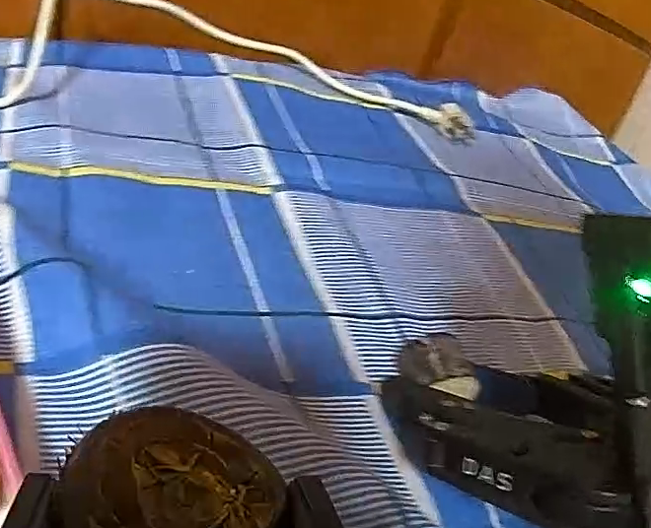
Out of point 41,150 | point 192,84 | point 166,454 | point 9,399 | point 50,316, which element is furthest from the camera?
point 192,84

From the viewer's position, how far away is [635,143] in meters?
0.82

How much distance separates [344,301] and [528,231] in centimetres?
22.6

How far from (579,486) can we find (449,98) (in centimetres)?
55.1

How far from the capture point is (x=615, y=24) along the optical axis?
0.71m

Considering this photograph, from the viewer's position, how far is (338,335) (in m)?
0.31

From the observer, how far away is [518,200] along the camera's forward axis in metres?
0.52

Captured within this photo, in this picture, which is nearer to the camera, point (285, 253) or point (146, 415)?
point (146, 415)

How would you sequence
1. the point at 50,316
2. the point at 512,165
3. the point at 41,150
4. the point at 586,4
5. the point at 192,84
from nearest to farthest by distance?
1. the point at 50,316
2. the point at 41,150
3. the point at 192,84
4. the point at 512,165
5. the point at 586,4

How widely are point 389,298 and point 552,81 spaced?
53.8cm

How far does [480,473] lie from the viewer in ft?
0.66

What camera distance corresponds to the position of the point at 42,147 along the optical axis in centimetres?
33.7

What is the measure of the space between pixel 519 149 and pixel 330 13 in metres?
0.24

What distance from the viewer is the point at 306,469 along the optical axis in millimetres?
205

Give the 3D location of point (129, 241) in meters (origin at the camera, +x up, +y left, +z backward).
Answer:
(0.012, 0.101, -0.303)

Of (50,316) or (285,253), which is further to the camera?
(285,253)

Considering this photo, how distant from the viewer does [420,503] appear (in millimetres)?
243

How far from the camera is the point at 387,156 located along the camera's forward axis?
48.7cm

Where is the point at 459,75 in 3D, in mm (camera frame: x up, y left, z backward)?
(219, -164, -679)

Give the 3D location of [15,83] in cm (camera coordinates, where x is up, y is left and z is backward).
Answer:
(13.7, 21.5, -38.3)

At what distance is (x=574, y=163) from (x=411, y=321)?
0.44 meters

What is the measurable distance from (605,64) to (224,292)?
695mm
